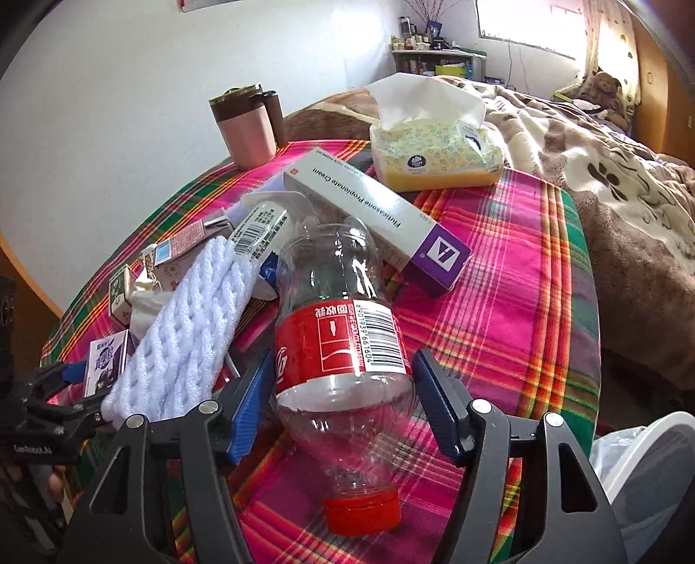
I need to know which of the surface at (432, 294) and the surface at (339, 247) is farther from the camera.
the surface at (432, 294)
I need to know which of the surface at (538, 145) and the surface at (331, 381) is farther from the camera.
the surface at (538, 145)
I need to know which of the surface at (292, 317) and the surface at (236, 417) is farther from the camera.
the surface at (292, 317)
Length of the straight line joining the surface at (331, 381) and the surface at (443, 505)? Give it in centimetres.
8.9 centimetres
Let me know the depth of the surface at (443, 505). Give it in centimetres.
8.9 centimetres
Taking depth into account, what's the distance between the surface at (538, 145) and the surface at (432, 294)? Give it in centimetres.
58.8 centimetres
